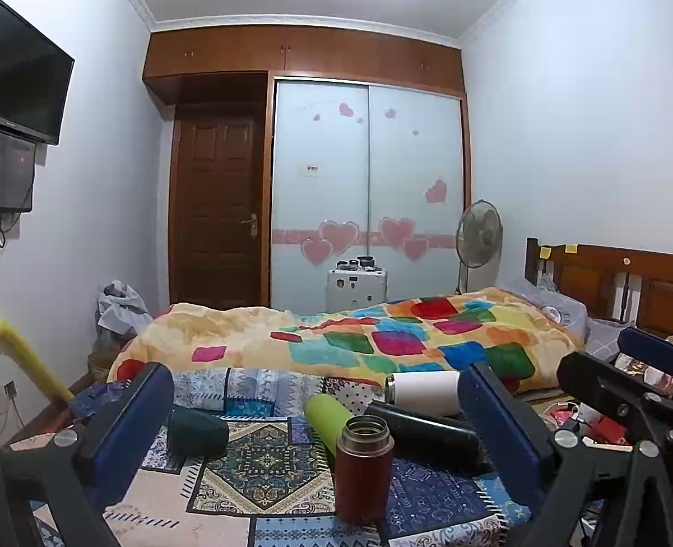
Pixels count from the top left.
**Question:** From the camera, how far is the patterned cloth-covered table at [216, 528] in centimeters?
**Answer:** 28.3

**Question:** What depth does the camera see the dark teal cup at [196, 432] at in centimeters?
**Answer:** 40.7

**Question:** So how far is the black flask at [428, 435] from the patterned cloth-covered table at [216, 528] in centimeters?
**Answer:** 29.8

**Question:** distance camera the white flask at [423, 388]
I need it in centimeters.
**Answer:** 53.8

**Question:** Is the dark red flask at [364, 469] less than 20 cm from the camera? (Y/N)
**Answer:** N

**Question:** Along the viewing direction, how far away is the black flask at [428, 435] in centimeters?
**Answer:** 42.5

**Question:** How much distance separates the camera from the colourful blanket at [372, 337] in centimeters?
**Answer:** 105.9

